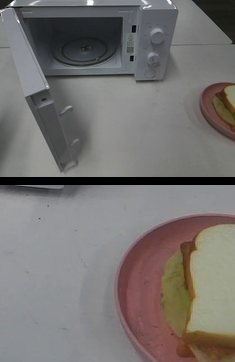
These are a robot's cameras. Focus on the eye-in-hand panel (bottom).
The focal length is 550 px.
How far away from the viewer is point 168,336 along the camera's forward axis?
401 mm

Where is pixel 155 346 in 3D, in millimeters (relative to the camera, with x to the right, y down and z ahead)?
(28, 53, 395)

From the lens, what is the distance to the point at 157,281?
0.432 m

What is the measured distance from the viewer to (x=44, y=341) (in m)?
0.408

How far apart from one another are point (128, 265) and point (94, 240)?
5.8cm

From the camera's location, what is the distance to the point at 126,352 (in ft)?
1.314

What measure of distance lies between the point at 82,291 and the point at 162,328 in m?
0.076

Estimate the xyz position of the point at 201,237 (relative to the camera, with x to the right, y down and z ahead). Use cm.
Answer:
(6.3, -2.7, 41.4)

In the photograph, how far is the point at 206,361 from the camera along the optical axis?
374 millimetres

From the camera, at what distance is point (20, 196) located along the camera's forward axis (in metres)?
0.514

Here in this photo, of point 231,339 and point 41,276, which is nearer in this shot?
point 231,339

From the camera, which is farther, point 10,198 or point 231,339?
point 10,198

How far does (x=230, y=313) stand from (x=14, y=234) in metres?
0.211

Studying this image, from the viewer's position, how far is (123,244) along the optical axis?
0.476 meters

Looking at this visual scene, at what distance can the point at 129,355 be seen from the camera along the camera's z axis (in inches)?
15.69

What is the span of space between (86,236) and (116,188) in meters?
0.069

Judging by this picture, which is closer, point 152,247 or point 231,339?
point 231,339

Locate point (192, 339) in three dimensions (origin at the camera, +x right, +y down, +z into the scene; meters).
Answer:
(0.051, 0.045, 0.368)

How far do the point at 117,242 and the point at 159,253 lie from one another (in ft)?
0.146

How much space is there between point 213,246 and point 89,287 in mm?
105

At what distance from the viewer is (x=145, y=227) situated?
0.489 m
